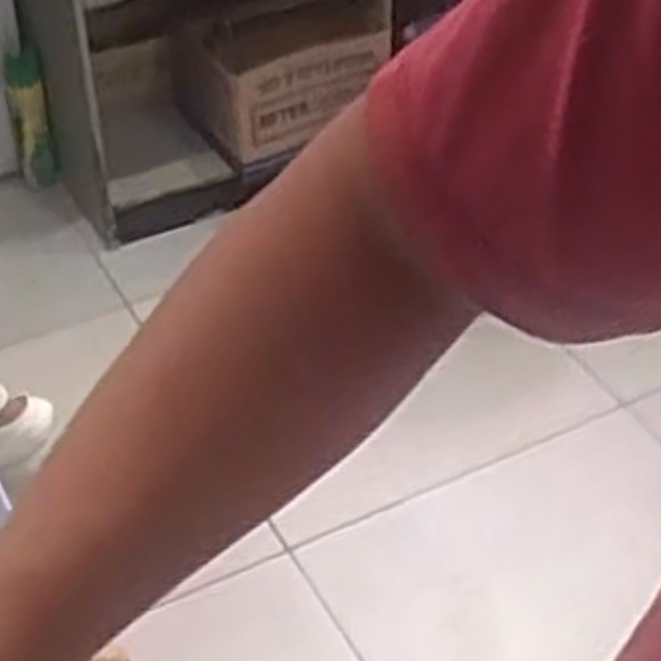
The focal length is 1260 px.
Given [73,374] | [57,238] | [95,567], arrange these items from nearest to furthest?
[95,567] → [73,374] → [57,238]

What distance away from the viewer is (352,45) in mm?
2235

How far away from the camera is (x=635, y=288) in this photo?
372mm

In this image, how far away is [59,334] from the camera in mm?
2099

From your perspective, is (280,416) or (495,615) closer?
(280,416)

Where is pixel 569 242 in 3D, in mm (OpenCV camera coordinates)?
(67, -25, 355)

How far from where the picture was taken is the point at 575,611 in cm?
164.6

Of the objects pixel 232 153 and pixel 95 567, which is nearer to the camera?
pixel 95 567

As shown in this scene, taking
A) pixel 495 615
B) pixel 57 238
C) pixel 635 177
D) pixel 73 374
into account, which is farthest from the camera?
pixel 57 238

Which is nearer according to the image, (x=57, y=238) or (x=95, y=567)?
(x=95, y=567)

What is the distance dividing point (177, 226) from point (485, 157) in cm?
192.6

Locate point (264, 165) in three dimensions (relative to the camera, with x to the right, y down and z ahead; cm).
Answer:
(-11.8, -29.2, 222.6)

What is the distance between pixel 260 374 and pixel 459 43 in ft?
0.419

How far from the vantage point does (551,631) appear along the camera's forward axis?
163.7 centimetres

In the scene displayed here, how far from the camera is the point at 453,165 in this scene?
1.218ft

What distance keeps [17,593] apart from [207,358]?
0.329 feet

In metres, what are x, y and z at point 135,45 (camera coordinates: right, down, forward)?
(-0.347, -0.507, 2.228)

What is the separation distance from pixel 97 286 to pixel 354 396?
1777mm

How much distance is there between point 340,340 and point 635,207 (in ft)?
0.430

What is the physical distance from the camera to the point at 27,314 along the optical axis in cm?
210.8

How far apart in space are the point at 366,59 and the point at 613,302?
1944 mm

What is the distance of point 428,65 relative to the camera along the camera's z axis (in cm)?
38.2

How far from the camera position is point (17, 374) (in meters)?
2.063
